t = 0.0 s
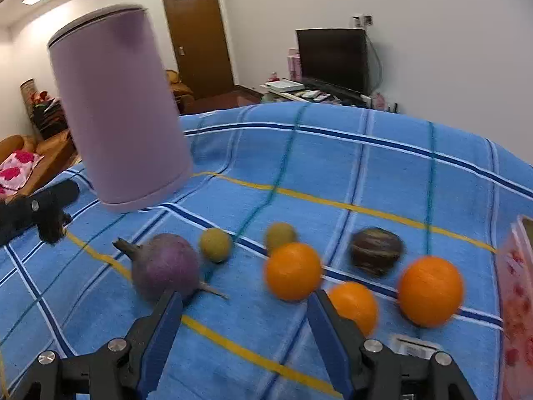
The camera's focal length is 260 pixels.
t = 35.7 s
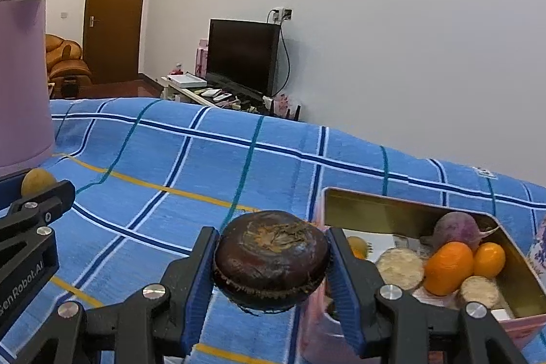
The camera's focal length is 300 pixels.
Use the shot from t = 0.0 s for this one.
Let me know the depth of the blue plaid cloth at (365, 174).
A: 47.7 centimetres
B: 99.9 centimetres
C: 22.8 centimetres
C
